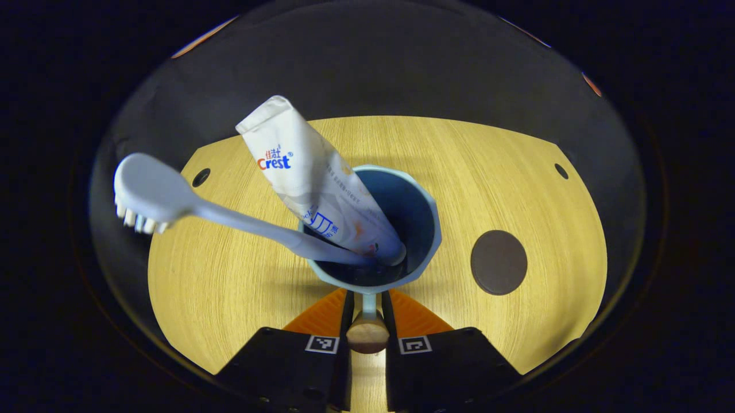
Input: I'm trying to tell which is farther from the camera, the point at (252,200) or the point at (369,311).
Output: The point at (252,200)
Input: I want to know how far the point at (389,117) is from the camera.
Output: About 36.7 cm
Input: Work out how far the point at (357,223) is from the camera's viewpoint.
Output: About 9.7 cm
